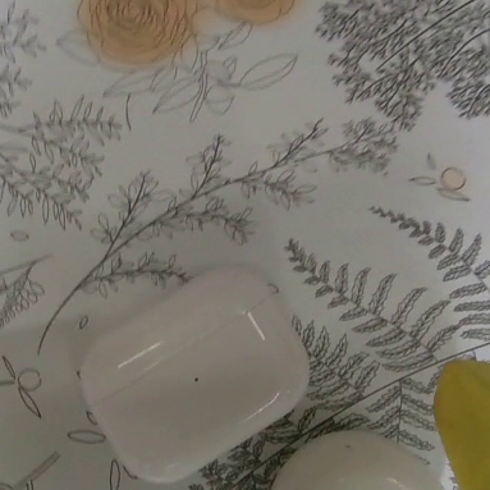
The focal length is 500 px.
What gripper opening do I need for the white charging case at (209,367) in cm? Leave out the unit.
5.9
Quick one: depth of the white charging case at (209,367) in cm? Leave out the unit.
13.2
